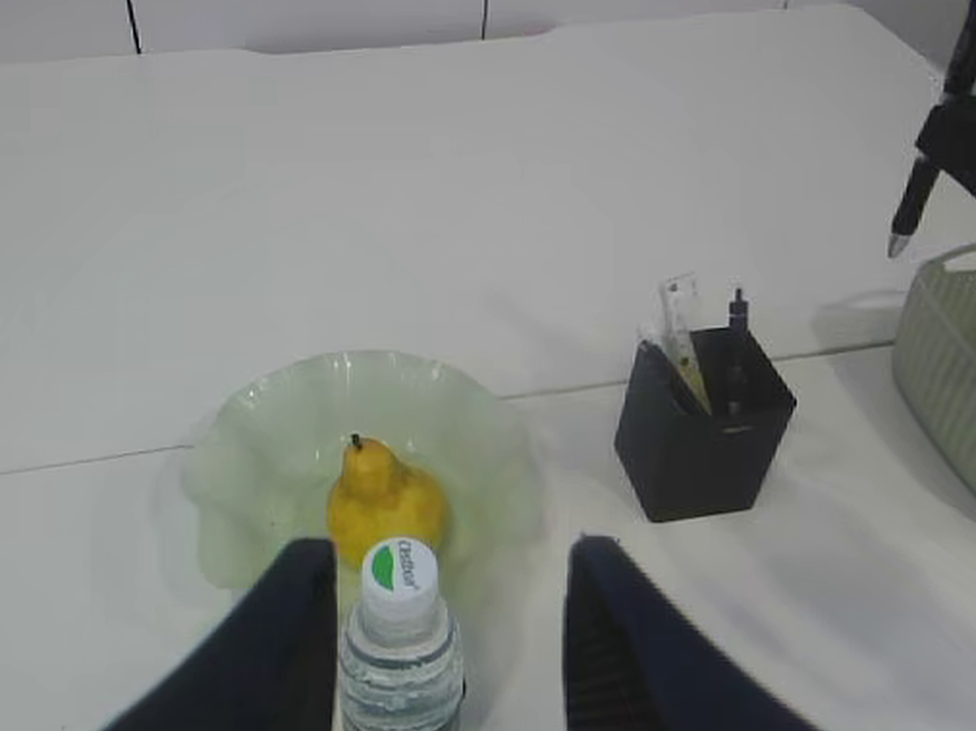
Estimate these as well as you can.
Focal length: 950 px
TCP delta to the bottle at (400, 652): Left: 2 centimetres, down: 18 centimetres, forward: 22 centimetres.
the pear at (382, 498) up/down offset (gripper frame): Down: 20 centimetres.
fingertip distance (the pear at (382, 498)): 43 centimetres.
